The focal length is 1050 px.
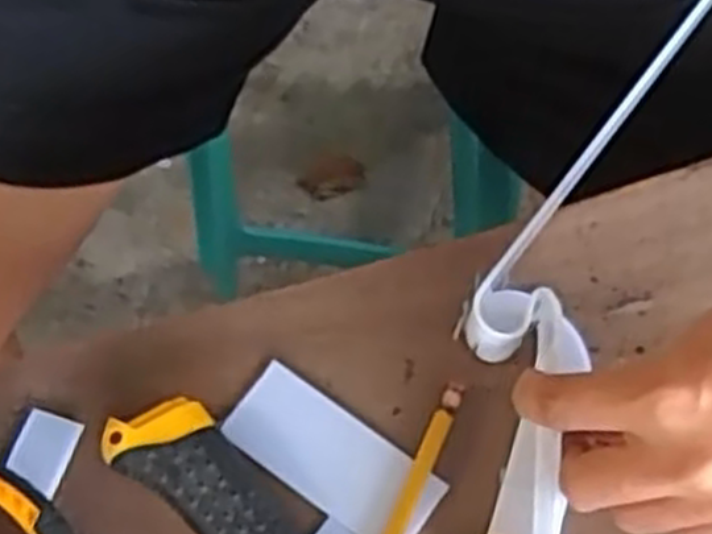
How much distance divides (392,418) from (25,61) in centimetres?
25.7

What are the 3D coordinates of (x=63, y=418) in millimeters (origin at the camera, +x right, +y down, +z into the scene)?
(-122, 64, 444)

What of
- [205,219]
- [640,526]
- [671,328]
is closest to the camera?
[640,526]

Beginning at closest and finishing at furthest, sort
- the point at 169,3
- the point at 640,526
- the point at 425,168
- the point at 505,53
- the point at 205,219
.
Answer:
the point at 640,526 → the point at 169,3 → the point at 505,53 → the point at 205,219 → the point at 425,168

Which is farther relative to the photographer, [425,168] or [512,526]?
[425,168]

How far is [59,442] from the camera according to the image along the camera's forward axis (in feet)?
1.445

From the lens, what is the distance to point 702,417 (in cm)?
34.2

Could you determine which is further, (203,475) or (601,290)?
(601,290)

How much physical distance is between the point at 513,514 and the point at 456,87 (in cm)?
36.8

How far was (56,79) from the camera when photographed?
0.543 metres

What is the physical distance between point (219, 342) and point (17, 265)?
0.600 ft

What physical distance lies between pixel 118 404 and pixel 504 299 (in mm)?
171

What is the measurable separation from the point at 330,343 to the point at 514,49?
0.321 m

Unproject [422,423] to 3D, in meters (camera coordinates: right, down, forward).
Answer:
(0.028, 0.066, 0.441)

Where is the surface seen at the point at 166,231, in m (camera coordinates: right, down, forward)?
(-0.229, -0.042, 1.304)

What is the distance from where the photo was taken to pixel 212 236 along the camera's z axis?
3.812 ft

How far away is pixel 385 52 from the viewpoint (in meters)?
1.365

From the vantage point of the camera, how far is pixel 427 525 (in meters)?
0.428

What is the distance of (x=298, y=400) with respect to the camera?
0.446 meters

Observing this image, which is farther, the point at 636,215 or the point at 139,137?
the point at 139,137

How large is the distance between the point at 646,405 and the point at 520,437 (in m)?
0.097

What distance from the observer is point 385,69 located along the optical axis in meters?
1.358

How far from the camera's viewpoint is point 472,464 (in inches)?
17.15
